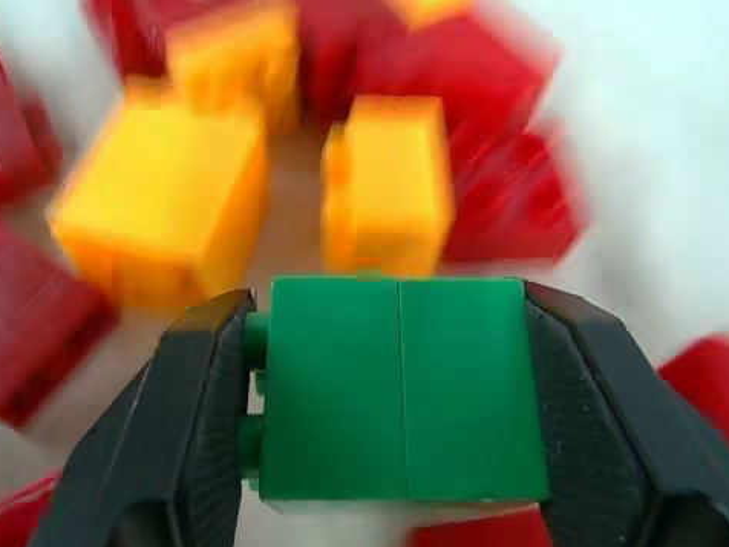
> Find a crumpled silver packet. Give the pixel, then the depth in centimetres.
Not in the image.
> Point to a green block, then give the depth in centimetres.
x=392, y=388, 8 cm
